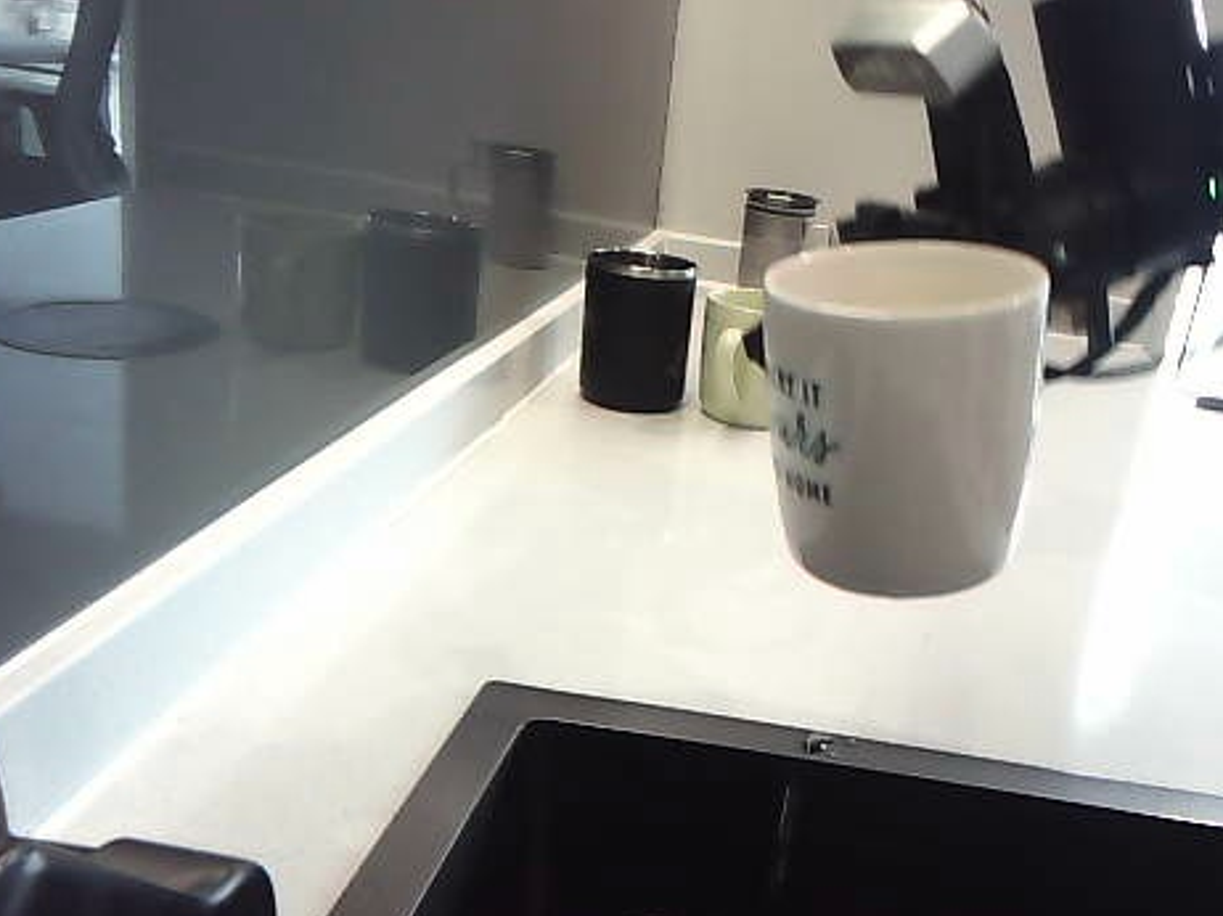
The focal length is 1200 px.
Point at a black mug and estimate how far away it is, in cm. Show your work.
Location: (639, 305)
Edge pixels: (627, 411), (643, 253)
Apparent size = √((643 − 627)² + (411 − 253)²) = 159 px
Actual size ≈ 12.0 cm
Depth = focal length × actual size / apparent size = 1200 × 12.0 / 159 = 90.6 cm
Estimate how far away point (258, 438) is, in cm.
54.1
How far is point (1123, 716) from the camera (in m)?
0.577
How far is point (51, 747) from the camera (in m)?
0.404
